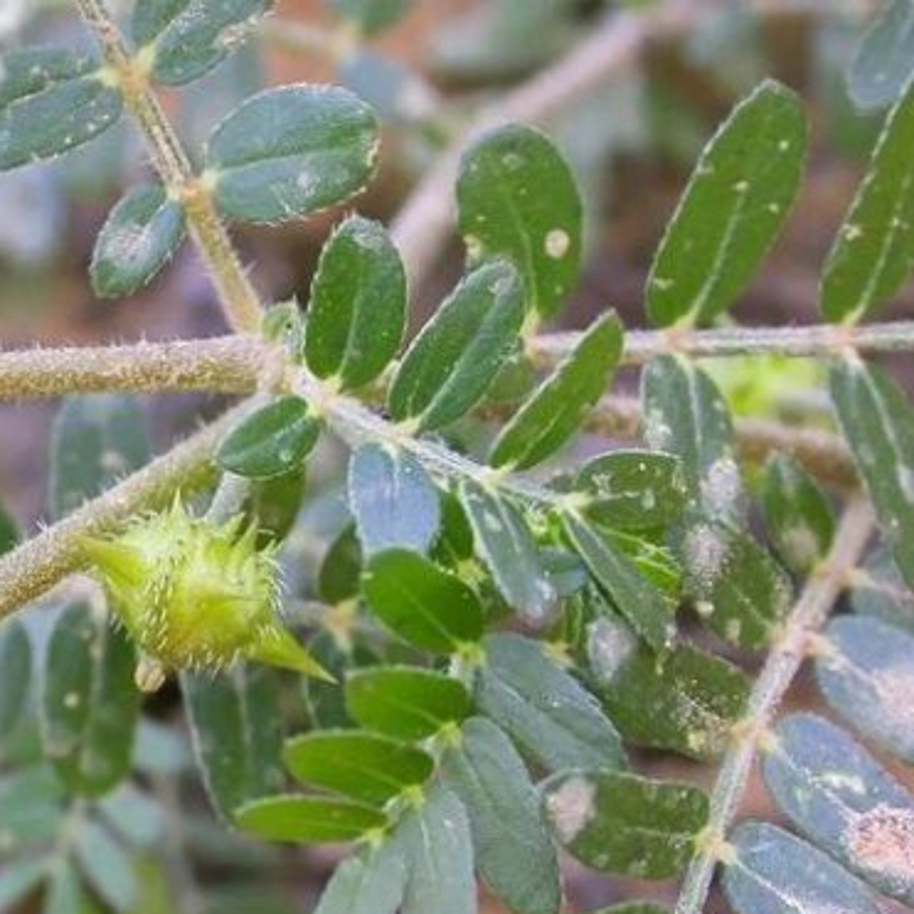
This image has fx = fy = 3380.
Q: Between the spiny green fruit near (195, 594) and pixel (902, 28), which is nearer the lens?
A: Between the spiny green fruit near (195, 594) and pixel (902, 28), the nearer to the camera turns out to be the spiny green fruit near (195, 594).
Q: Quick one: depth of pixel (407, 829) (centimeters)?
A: Seen from the camera, pixel (407, 829) lies at a depth of 13.7 cm.
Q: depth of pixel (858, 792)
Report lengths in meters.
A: The camera is separated from pixel (858, 792) by 0.137 m.
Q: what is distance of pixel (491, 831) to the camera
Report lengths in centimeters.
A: In camera coordinates, pixel (491, 831) has a depth of 13.6 cm.
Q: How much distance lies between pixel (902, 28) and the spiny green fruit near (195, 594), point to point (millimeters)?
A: From pixel (902, 28) to the spiny green fruit near (195, 594) it is 48 mm.
